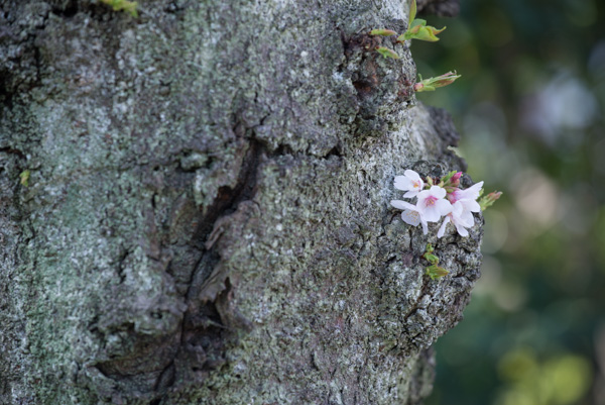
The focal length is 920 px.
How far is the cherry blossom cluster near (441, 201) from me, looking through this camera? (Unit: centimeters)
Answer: About 73.5 centimeters.
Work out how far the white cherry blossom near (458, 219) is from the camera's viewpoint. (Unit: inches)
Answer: About 29.6 inches.
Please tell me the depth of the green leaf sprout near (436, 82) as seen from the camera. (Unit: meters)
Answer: About 0.773 meters.
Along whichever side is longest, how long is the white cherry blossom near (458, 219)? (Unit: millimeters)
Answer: About 34 millimeters.
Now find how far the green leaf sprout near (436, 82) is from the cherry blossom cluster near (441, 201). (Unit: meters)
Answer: About 0.107 meters.
